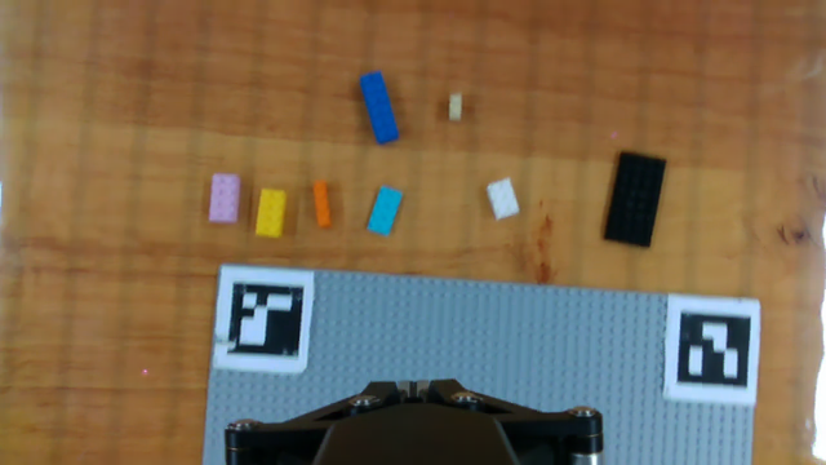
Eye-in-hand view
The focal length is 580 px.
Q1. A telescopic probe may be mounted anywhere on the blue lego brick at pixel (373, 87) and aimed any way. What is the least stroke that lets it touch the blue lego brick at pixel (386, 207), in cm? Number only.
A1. 3

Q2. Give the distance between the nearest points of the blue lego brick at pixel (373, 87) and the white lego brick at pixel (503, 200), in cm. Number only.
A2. 7

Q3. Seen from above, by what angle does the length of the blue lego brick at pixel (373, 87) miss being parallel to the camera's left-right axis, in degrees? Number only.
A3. 74

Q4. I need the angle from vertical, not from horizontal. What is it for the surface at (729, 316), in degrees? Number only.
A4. 90

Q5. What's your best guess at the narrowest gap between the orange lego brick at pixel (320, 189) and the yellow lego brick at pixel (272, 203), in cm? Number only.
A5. 2

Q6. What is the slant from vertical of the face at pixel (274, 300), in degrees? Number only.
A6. 89

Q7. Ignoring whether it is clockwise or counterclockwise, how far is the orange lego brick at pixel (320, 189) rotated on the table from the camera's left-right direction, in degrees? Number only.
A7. 83

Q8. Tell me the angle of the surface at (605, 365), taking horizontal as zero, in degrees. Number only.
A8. 2

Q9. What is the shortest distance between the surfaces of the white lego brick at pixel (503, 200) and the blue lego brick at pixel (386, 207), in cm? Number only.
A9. 6

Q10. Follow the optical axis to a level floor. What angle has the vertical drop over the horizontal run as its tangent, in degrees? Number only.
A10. 87

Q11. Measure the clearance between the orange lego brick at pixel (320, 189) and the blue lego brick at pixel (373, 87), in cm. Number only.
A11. 5

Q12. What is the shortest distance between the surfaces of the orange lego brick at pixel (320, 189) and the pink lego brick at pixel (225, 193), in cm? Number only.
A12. 5

